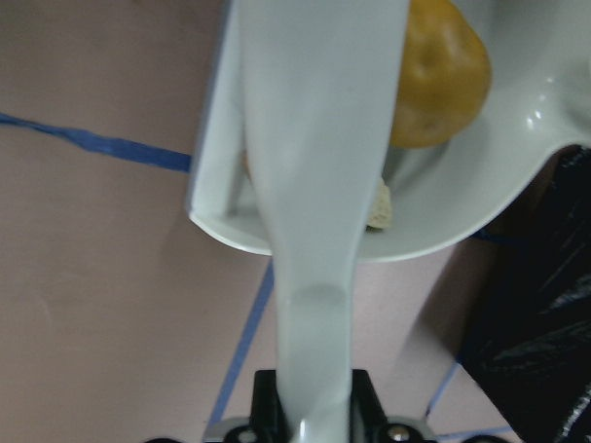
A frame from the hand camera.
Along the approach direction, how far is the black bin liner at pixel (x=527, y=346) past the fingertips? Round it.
15 centimeters

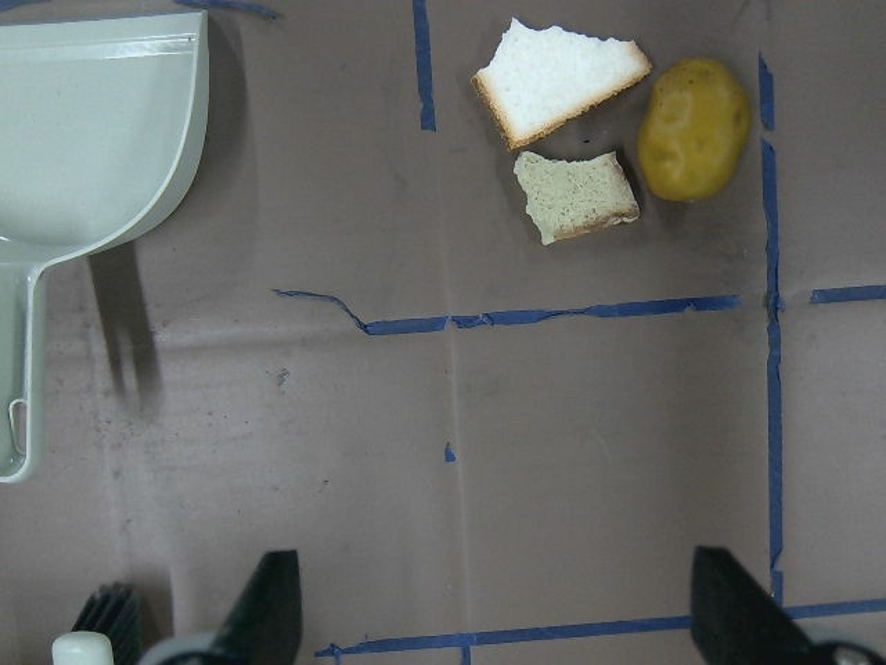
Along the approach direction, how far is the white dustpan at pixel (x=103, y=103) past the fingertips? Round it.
30 centimeters

